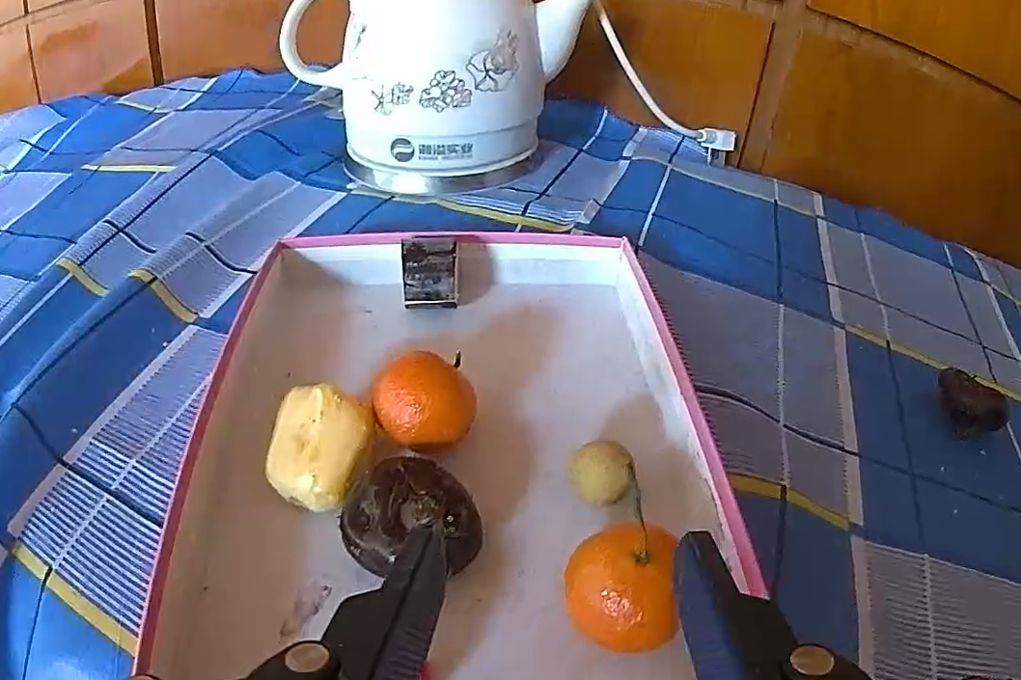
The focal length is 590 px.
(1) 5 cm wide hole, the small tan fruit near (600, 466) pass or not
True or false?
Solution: True.
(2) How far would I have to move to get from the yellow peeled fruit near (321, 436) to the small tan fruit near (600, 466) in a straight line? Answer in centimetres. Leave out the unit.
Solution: 9.9
